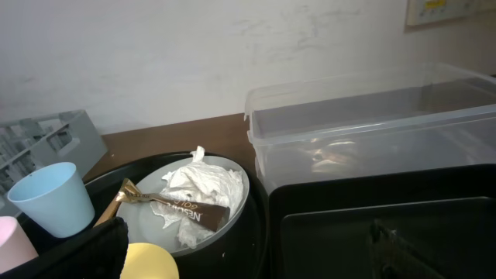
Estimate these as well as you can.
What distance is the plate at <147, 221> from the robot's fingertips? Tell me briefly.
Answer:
Roughly 29.6 centimeters.
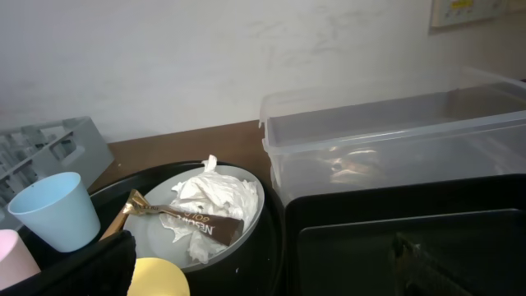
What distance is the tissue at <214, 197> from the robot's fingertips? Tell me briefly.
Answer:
Roughly 24.8 centimeters.
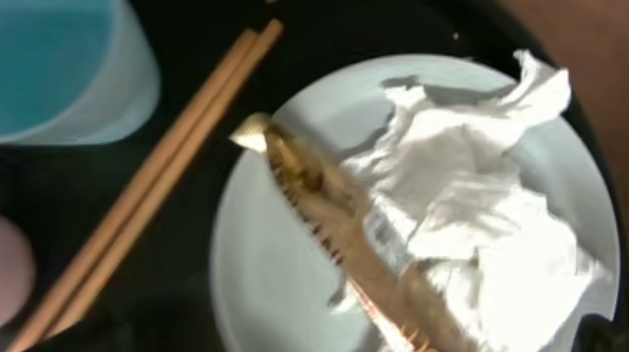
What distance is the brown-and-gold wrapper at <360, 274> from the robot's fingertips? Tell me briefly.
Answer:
Roughly 9.7 centimeters.
